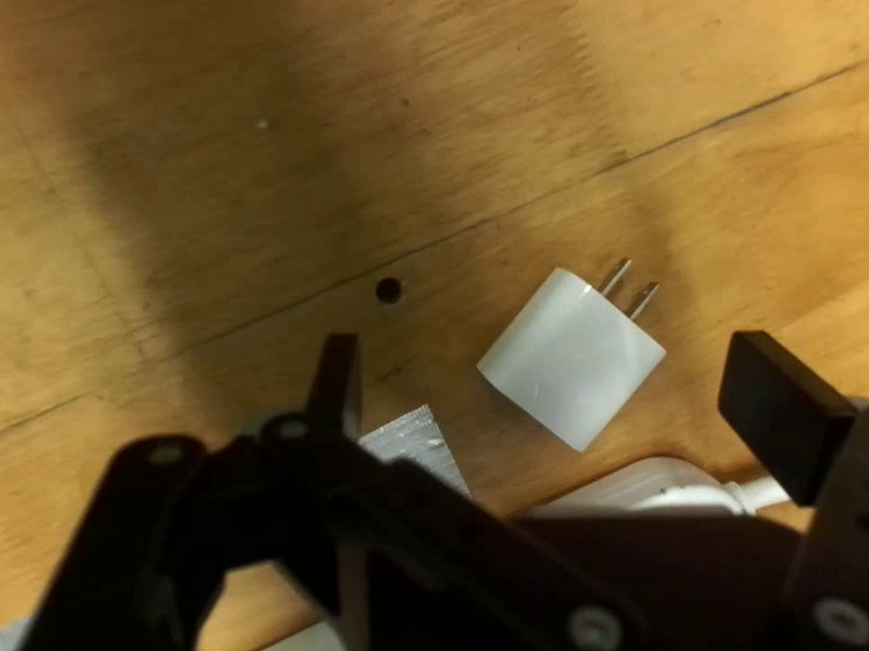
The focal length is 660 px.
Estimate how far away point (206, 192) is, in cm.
21.0
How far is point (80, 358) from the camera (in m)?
0.21
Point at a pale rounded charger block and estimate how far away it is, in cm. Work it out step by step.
Pixel: (571, 358)
Edges: (517, 315), (624, 403)
Size in pixels = sqrt((624 - 517)^2 + (403 - 315)^2) = 139 px
Actual size ≈ 4.9 cm
Distance from the camera = focal length * actual size / size in pixels = 660 * 4.9 / 139 = 23.3 cm
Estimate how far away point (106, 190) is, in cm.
20.6
